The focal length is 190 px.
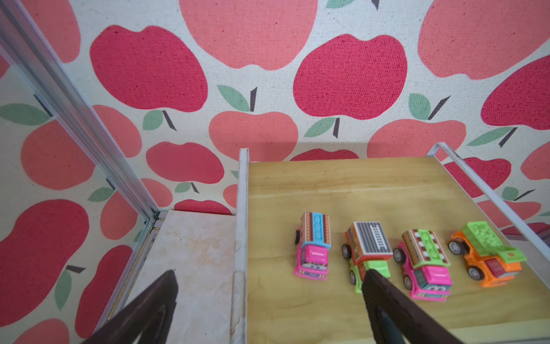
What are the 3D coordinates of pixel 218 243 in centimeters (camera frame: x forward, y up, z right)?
(53.9, -19.9, -14.6)

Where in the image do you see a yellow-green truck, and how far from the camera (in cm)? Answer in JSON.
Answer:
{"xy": [367, 247], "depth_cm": 16.4}

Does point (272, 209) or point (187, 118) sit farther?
point (187, 118)

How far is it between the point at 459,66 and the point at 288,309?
16.24 inches

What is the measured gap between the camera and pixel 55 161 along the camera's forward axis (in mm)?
351

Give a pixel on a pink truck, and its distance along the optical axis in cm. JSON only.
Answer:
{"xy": [312, 257], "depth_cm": 16.5}

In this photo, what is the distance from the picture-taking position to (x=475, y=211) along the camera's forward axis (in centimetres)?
23.1

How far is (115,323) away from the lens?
63mm

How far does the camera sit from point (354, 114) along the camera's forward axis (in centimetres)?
36.8

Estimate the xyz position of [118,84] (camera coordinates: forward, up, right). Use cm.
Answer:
(34.2, 13.8, -27.1)

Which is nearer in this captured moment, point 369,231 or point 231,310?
point 231,310

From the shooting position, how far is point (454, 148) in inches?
16.15

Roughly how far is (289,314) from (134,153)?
1.552ft

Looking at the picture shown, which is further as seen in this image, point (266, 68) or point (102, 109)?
point (102, 109)

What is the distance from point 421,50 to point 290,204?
0.299m

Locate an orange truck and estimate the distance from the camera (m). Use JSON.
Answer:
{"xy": [487, 257], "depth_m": 0.174}

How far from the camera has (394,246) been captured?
201 mm

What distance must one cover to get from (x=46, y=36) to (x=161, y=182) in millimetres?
326

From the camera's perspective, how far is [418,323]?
62 mm

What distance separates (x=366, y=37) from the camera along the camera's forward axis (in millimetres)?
284
